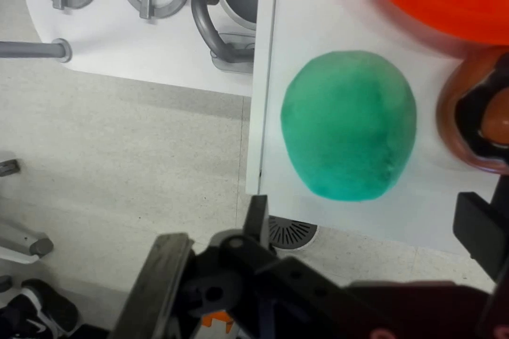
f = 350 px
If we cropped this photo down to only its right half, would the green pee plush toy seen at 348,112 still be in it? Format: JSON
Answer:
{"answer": "yes"}
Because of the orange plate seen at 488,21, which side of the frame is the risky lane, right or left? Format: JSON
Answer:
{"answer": "right"}
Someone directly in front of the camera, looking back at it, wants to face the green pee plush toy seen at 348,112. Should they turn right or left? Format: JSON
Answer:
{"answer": "left"}
